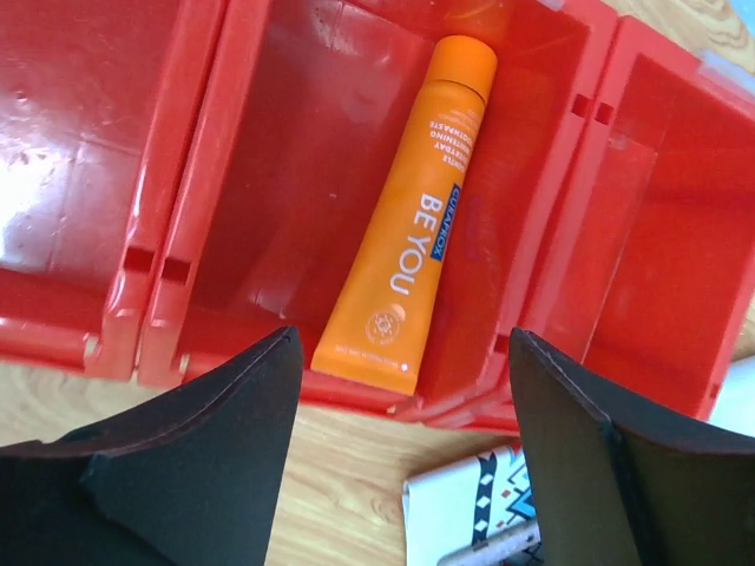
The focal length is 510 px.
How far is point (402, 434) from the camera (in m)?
0.270
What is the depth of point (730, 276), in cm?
23.4
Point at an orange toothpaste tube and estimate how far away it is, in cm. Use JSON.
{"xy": [369, 350], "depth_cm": 20.5}
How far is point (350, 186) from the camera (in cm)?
23.0
